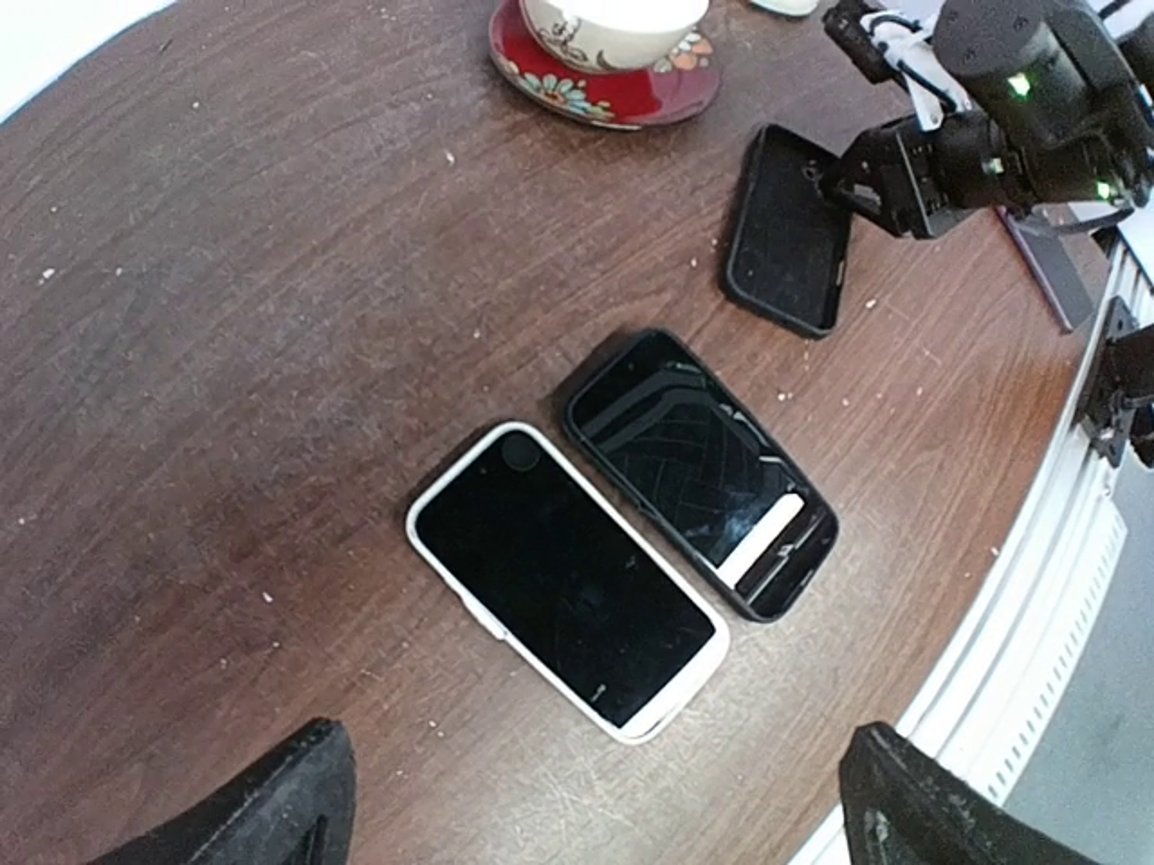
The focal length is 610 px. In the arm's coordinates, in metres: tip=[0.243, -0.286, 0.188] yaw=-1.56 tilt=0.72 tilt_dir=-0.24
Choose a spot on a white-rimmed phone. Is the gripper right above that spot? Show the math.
White-rimmed phone: at (538, 557)
Where the gripper would land: (514, 668)
Gap right in the picture ≈ 0.010 m
Gap up in the picture ≈ 0.051 m
Picture right, in the arm's axes = (cos(yaw), sin(yaw)) = (cos(-1.56), sin(-1.56)) = (0.011, -1.000)
Picture up, in the arm's axes = (-sin(yaw), cos(yaw)) = (1.000, 0.011)
Move = gap right × picture right + gap up × picture up = 0.010 × (0.011, -1.000) + 0.051 × (1.000, 0.011) = (0.051, -0.009) m
Goal = tip + move = (0.243, -0.286) + (0.051, -0.009) = (0.294, -0.295) m
Distance to move = √(0.051² + (-0.009)²) = 0.052 m
Lined up (within 0.02 m)? 0.052 ≥ 0.02, so no
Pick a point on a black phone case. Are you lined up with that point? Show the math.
Black phone case: at (783, 274)
Where the gripper would land: (514, 668)
Gap right in the picture ≈ 0.149 m
Gap up in the picture ≈ 0.217 m
Picture right, in the arm's axes = (cos(yaw), sin(yaw)) = (cos(-1.56), sin(-1.56)) = (0.011, -1.000)
Picture up, in the arm's axes = (-sin(yaw), cos(yaw)) = (1.000, 0.011)
Move = gap right × picture right + gap up × picture up = 0.149 × (0.011, -1.000) + 0.217 × (1.000, 0.011) = (0.219, -0.147) m
Goal = tip + move = (0.243, -0.286) + (0.219, -0.147) = (0.462, -0.433) m
Distance to move = √(0.219² + (-0.147)²) = 0.264 m
Lined up (within 0.02 m)? 0.264 ≥ 0.02, so no
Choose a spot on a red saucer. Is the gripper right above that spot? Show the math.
Red saucer: at (671, 91)
Where the gripper would land: (514, 668)
Gap right in the picture ≈ 0.083 m
Gap up in the picture ≈ 0.347 m
Picture right, in the arm's axes = (cos(yaw), sin(yaw)) = (cos(-1.56), sin(-1.56)) = (0.011, -1.000)
Picture up, in the arm's axes = (-sin(yaw), cos(yaw)) = (1.000, 0.011)
Move = gap right × picture right + gap up × picture up = 0.083 × (0.011, -1.000) + 0.347 × (1.000, 0.011) = (0.348, -0.079) m
Goal = tip + move = (0.243, -0.286) + (0.348, -0.079) = (0.591, -0.365) m
Distance to move = √(0.348² + (-0.079)²) = 0.357 m
Lined up (within 0.02 m)? 0.357 ≥ 0.02, so no
